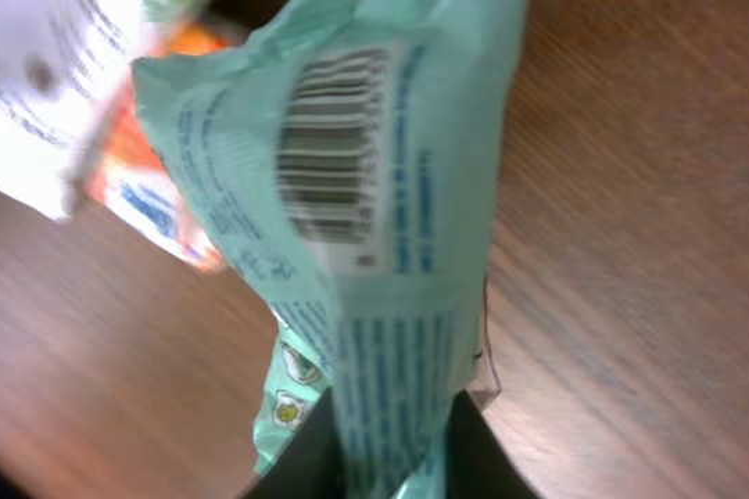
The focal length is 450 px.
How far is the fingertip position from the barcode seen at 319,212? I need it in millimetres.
50 mm away.
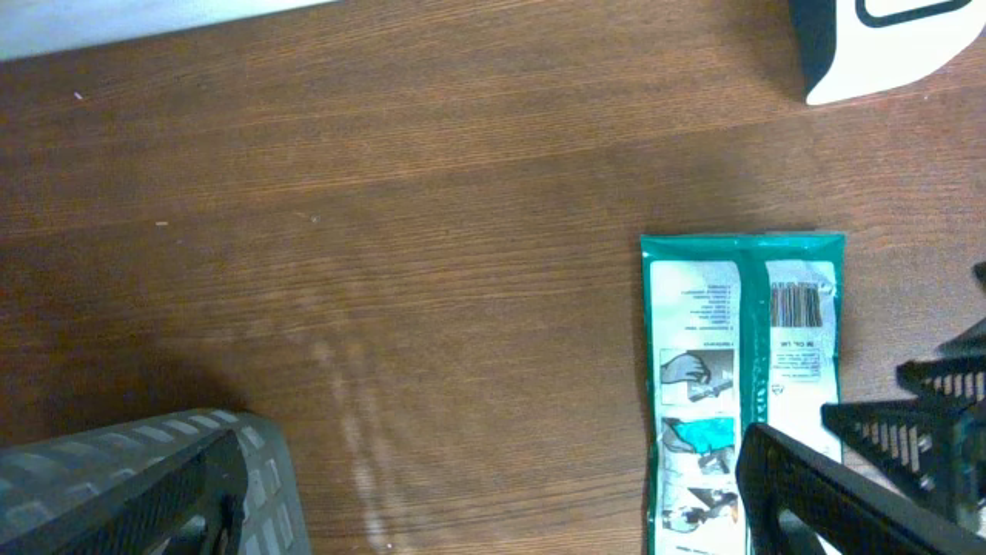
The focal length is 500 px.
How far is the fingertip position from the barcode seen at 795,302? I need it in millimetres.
327 mm away.
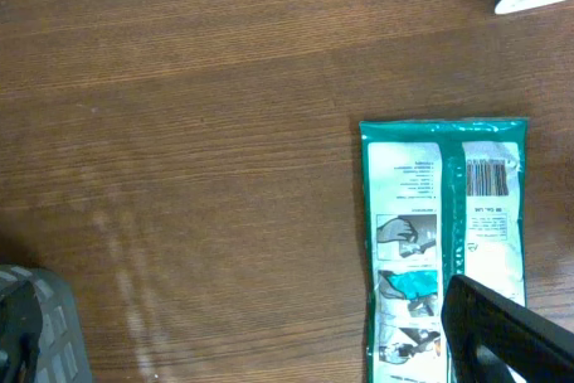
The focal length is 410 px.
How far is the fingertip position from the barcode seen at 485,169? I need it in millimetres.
326 mm away.
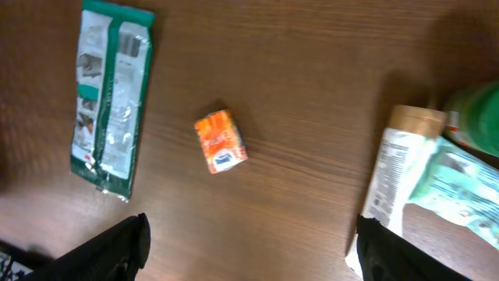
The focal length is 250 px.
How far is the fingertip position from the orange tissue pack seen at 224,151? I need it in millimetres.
247 mm away.
